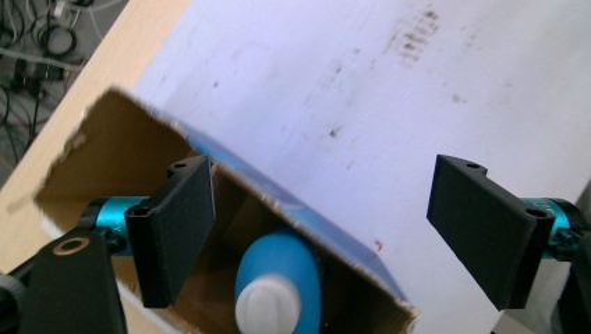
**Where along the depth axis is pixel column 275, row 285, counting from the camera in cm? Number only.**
15.0

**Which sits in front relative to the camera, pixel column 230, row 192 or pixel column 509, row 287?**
pixel column 509, row 287

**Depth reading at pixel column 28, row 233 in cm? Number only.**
40.0

